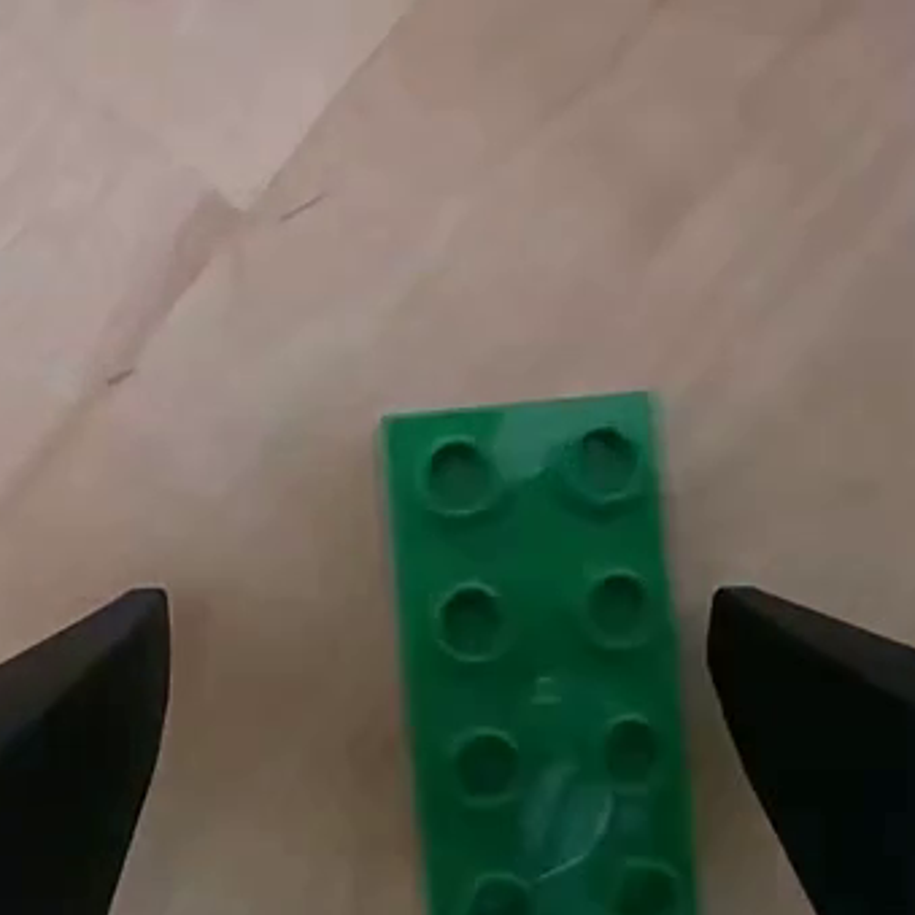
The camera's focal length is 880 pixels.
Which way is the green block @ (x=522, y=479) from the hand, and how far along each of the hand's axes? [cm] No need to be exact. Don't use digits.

One centimetre right / two centimetres up / zero centimetres back

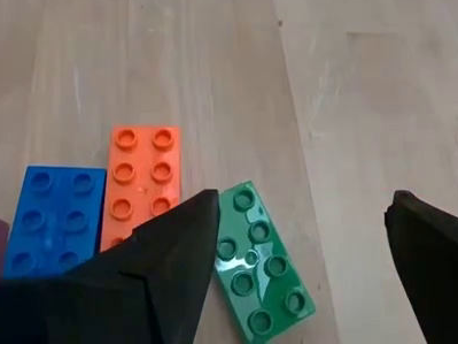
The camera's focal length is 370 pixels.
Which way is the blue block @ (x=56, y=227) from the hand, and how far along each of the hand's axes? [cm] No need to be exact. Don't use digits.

Ten centimetres left / three centimetres down / three centimetres forward

